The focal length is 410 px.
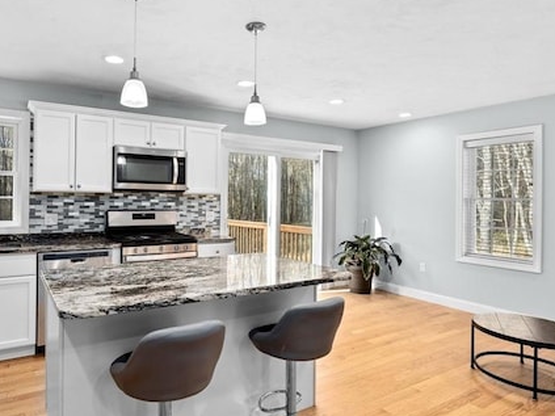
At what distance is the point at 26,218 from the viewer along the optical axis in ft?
12.2

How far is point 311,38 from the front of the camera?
288cm

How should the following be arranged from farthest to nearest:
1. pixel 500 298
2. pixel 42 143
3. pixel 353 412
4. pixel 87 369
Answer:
pixel 500 298 → pixel 42 143 → pixel 353 412 → pixel 87 369

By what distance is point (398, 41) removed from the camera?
2997 mm

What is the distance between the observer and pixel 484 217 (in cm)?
527

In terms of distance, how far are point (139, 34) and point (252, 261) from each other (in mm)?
1744

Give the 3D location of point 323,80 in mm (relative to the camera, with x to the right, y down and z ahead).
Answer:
(416, -1204, 3899)

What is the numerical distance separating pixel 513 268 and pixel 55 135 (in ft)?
16.5

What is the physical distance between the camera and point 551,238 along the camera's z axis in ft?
15.2

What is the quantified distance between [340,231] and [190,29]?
14.1ft

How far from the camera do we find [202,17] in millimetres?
2477

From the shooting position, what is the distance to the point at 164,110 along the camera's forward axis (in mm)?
4590

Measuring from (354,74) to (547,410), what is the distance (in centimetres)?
285

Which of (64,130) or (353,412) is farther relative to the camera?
(64,130)

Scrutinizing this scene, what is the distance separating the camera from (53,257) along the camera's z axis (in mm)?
3276

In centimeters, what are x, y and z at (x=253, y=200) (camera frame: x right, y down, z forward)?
(-34, -11, 551)

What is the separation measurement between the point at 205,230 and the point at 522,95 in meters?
3.75

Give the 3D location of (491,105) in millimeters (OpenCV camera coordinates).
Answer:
(2439, -1192, 5033)

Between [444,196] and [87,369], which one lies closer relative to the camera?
[87,369]

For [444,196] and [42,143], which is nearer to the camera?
[42,143]

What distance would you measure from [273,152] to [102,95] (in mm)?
2365

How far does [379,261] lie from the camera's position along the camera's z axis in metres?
6.14

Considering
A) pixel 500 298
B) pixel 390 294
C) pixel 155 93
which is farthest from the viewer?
pixel 390 294
